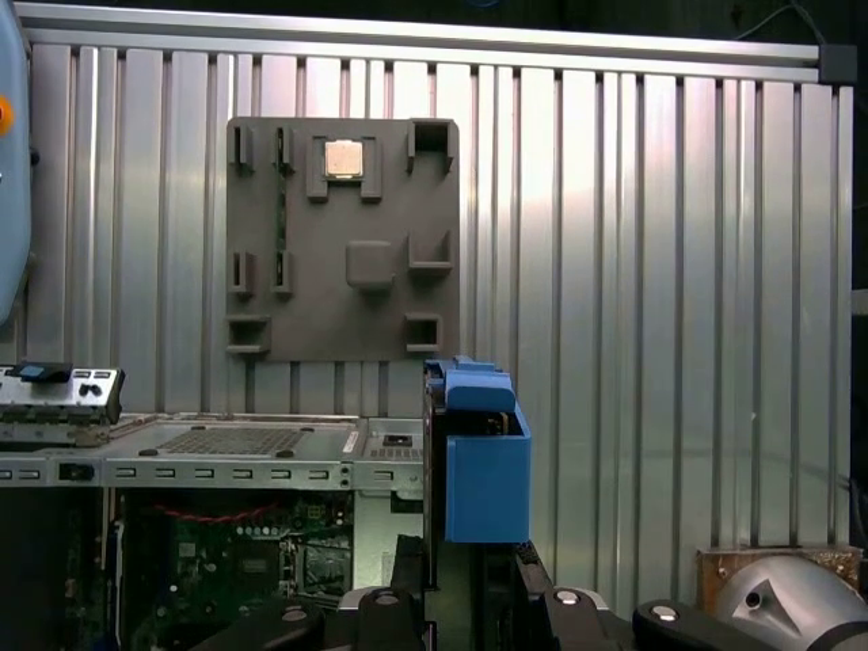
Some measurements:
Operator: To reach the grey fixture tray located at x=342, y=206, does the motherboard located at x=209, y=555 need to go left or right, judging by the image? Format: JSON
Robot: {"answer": "right"}
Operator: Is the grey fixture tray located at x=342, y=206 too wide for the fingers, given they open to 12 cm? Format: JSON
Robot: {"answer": true}
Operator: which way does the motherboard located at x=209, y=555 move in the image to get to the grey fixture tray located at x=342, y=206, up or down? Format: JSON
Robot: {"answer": "up"}
